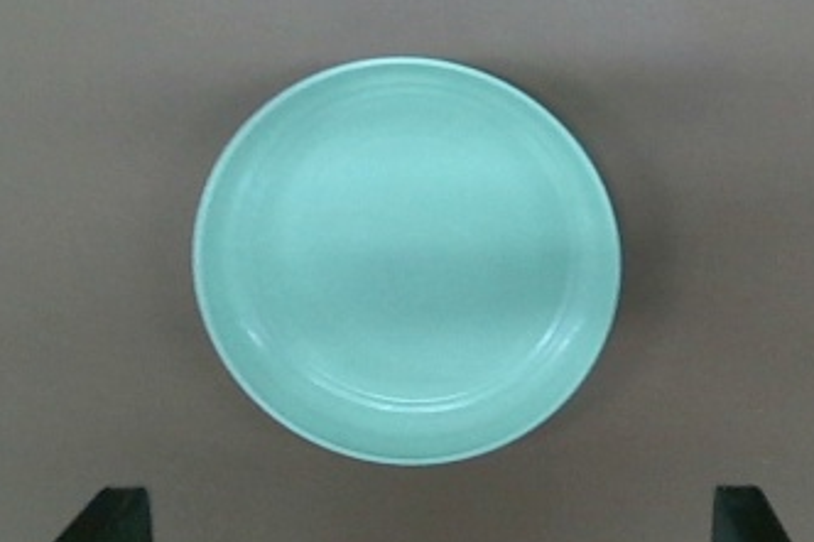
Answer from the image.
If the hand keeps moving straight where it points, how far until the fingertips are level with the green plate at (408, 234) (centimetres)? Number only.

29.8

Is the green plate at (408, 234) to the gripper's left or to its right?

left

